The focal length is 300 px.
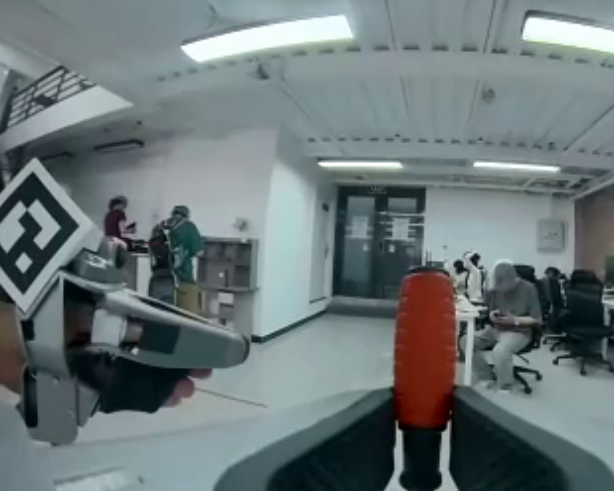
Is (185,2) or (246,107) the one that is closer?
(185,2)

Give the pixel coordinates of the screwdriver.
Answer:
(424, 343)

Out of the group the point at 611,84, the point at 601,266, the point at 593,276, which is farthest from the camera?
the point at 601,266

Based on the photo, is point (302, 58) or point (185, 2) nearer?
point (185, 2)

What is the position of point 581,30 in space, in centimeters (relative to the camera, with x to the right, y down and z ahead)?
(138.8, -126.0, 97.8)

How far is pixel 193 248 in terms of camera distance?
3.21 m

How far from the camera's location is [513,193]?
4085mm

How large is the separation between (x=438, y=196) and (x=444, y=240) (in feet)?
2.46

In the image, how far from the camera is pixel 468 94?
99.81 inches

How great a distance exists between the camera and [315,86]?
9.836ft

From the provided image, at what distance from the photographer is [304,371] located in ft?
9.74

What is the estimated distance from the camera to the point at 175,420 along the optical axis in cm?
201.5

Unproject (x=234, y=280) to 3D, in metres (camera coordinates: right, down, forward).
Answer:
(-0.923, 0.433, 4.030)

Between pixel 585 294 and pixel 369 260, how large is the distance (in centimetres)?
334.6

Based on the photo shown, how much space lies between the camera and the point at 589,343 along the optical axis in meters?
2.29

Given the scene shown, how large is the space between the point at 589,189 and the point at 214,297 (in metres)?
5.79

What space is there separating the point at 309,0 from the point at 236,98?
5.915 feet

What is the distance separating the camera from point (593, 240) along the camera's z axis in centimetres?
329.2
